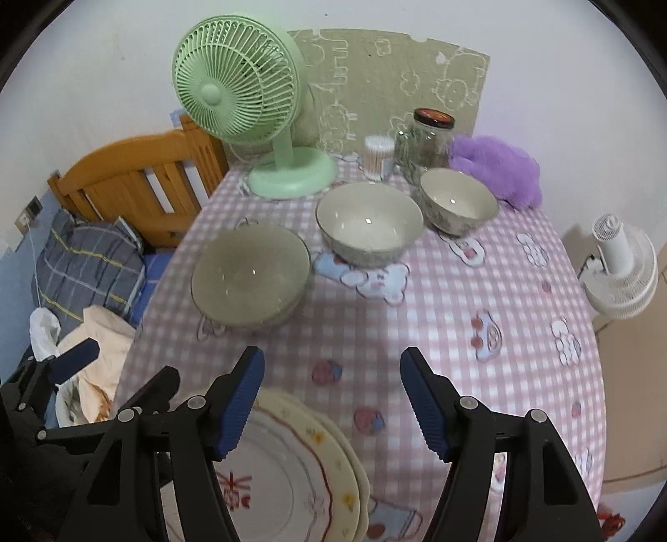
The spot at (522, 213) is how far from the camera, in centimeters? Looks like 40.2 cm.
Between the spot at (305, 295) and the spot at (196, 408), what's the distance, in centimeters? Straight line: 24.1 cm.
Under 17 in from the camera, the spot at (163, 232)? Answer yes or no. No.
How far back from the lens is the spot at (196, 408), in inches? About 2.7 in.
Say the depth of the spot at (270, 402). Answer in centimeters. 19.9 cm from the camera.
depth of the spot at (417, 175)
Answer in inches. Roughly 16.3 in.
